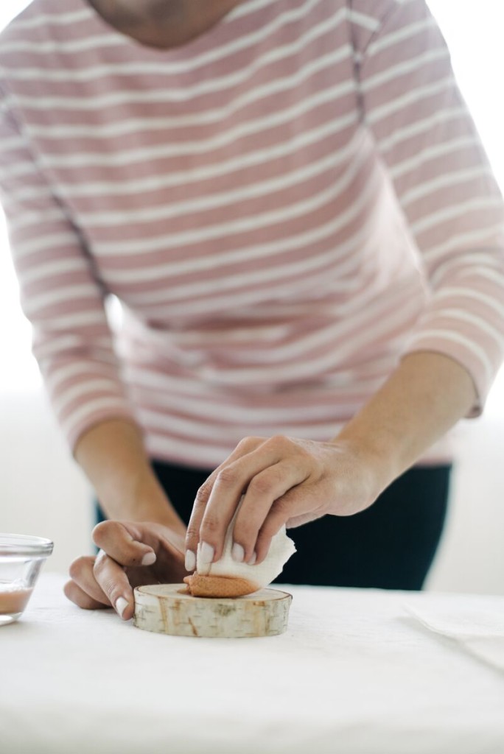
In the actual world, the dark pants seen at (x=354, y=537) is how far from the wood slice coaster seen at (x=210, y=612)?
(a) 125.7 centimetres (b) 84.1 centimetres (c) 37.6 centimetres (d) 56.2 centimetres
(c)
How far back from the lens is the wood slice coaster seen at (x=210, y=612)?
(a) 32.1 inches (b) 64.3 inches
(a)
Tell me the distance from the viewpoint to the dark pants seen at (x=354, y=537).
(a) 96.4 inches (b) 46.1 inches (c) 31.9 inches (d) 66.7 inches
(b)
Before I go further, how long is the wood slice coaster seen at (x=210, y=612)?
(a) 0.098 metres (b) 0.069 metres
(a)
